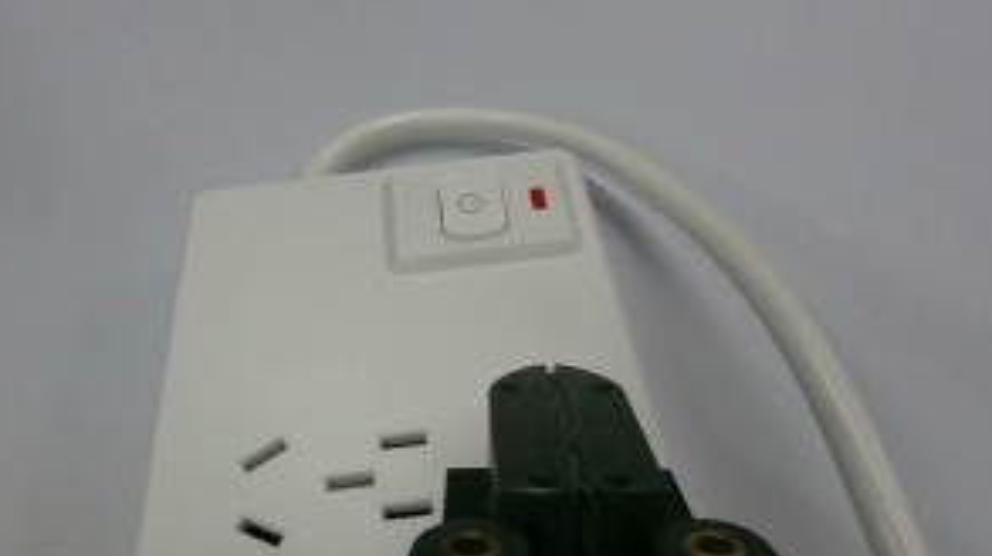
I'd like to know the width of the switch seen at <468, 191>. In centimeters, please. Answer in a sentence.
The breadth of the switch seen at <468, 191> is about 1.2 cm.

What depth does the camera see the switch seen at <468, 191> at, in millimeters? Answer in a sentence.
The switch seen at <468, 191> sits 151 mm from the camera.

